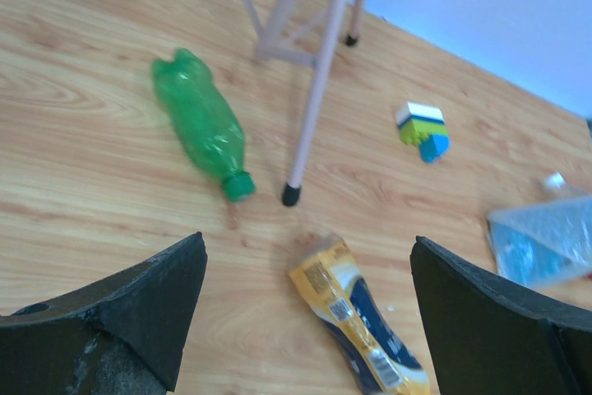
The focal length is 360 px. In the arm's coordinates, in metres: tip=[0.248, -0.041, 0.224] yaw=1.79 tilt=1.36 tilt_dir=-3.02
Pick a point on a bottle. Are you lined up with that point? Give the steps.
Bottle: pixel (206, 127)
Where the gripper would land if lowered vertically: (213, 311)
Gap right in the picture ≈ -0.037 m
Gap up in the picture ≈ 0.160 m
Picture right, in the arm's axes = (cos(yaw), sin(yaw)) = (cos(1.79), sin(1.79)) = (-0.217, 0.976)
Picture up, in the arm's axes = (-sin(yaw), cos(yaw)) = (-0.976, -0.217)
Move = gap right × picture right + gap up × picture up = -0.037 × (-0.217, 0.976) + 0.160 × (-0.976, -0.217) = (-0.148, -0.071) m
Goal = tip + move = (0.248, -0.041) + (-0.148, -0.071) = (0.100, -0.112) m
Length of the move = √((-0.148)² + (-0.071)²) = 0.164 m
Lined up (within 0.02 m)? 0.164 ≥ 0.02, so no
